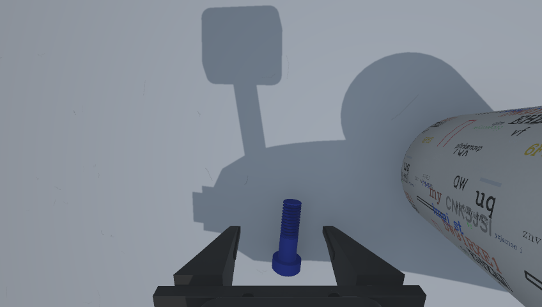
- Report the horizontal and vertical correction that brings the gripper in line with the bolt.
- 0.4 cm to the right and 0.2 cm down.
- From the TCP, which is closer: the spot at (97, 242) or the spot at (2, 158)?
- The spot at (97, 242).
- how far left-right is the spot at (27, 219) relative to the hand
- 22.1 cm to the left.
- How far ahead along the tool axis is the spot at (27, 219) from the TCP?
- 5.5 cm.
